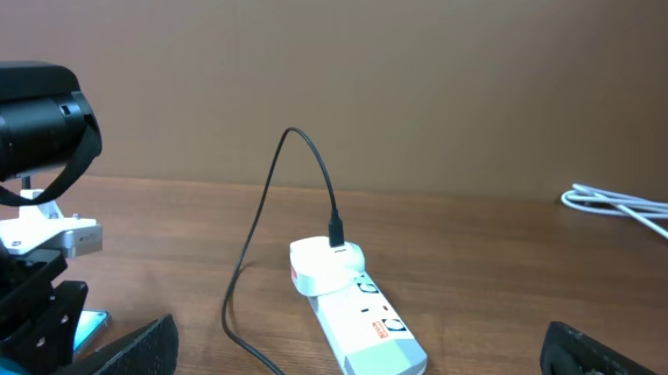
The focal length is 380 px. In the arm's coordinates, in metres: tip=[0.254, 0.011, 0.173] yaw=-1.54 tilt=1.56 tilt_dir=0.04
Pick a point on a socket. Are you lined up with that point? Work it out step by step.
Socket: at (358, 330)
Going straight down, the gripper lands: below the picture
Offset right in the picture ≈ 0.005 m
Offset up in the picture ≈ 0.169 m
Picture right, in the arm's axes = (cos(yaw), sin(yaw)) = (cos(-1.54), sin(-1.54)) = (0.031, -1.000)
Picture up, in the arm's axes = (-sin(yaw), cos(yaw)) = (1.000, 0.031)
Move = offset right * picture right + offset up * picture up = 0.005 * (0.031, -1.000) + 0.169 * (1.000, 0.031) = (0.169, 0.000) m
Target = tip + move = (0.254, 0.011) + (0.169, 0.000) = (0.423, 0.011) m
Length of the move = sqrt(0.169^2 + 0.000^2) = 0.169 m
Lined up (within 0.02 m)? 0.169 >= 0.02, so no
